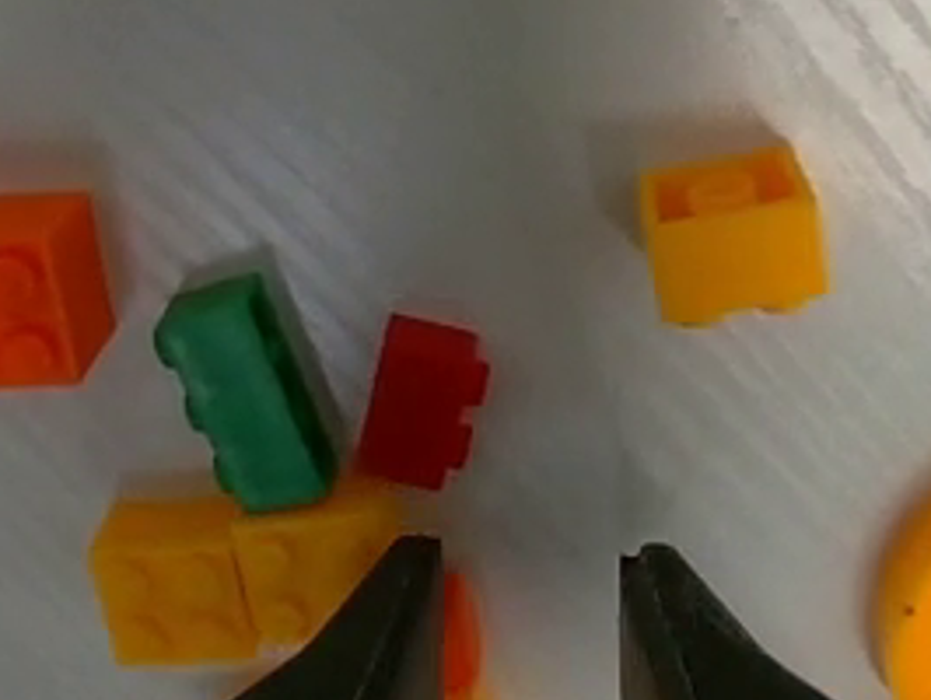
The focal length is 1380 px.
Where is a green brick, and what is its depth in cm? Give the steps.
Position in the image: (222, 341)
Endpoints: (201, 288), (289, 505)
Apparent span = sqrt((289 - 201)**2 + (505 - 288)**2) = 234 px
True span ~ 2.5 cm
Depth = focal length * true span / apparent span = 1380 * 2.5 / 234 = 14.7 cm
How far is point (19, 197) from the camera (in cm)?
13.8
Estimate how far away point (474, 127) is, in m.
0.14
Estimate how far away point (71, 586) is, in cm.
16.0
